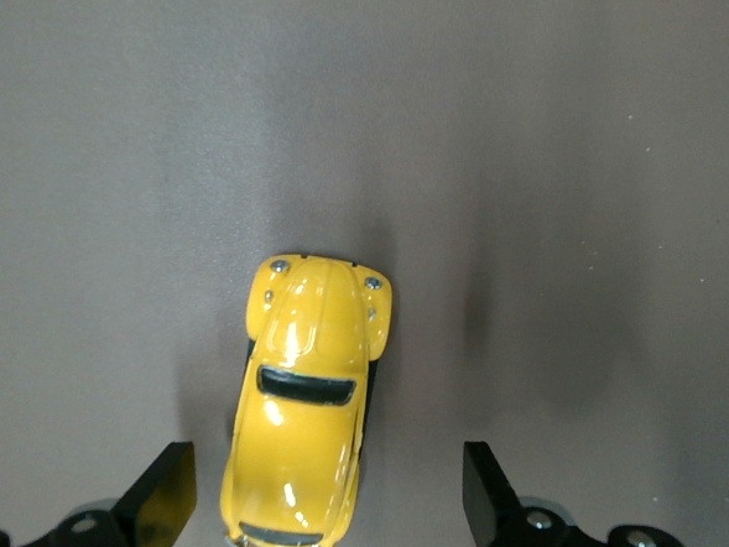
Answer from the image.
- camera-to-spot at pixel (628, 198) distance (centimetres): 17.1
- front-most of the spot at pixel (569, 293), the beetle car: beetle car
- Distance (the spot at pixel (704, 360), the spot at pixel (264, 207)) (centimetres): 17.1
